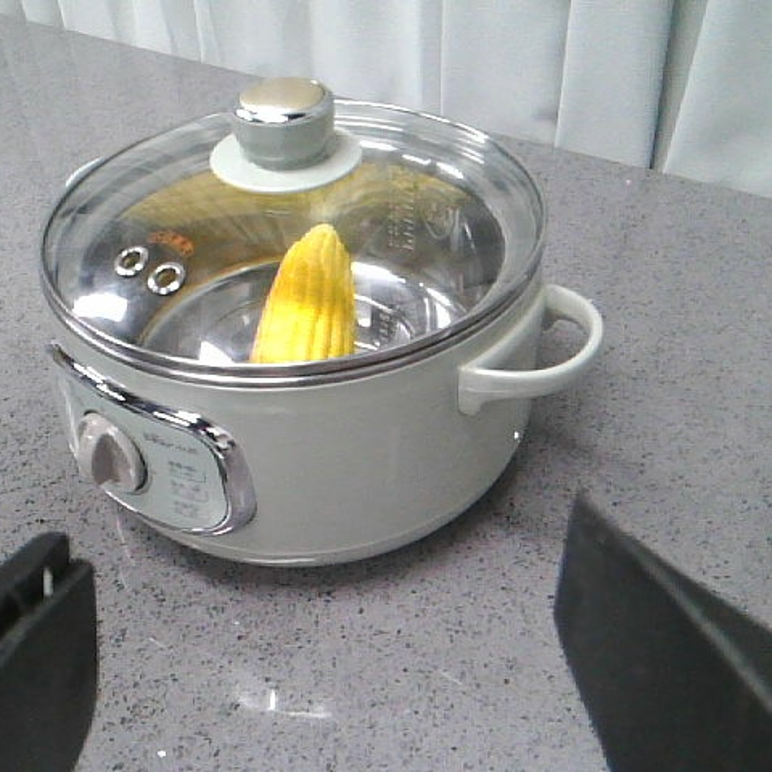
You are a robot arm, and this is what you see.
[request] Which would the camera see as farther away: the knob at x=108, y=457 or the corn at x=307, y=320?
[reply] corn
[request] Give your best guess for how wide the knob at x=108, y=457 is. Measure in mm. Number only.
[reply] 37
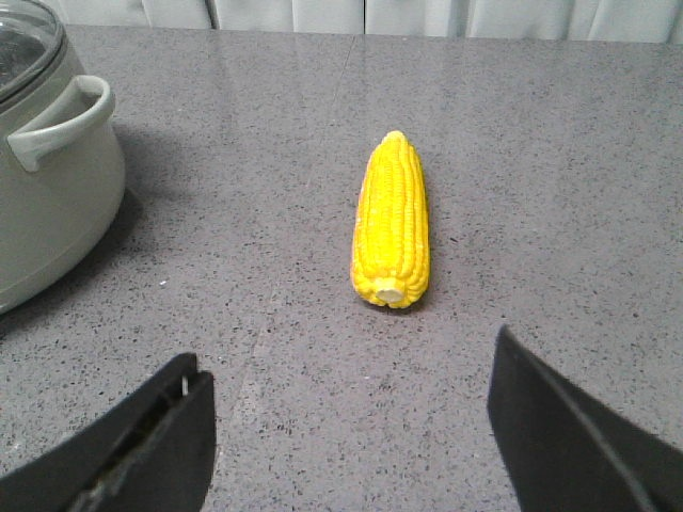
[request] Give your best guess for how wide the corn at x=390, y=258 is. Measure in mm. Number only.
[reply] 49
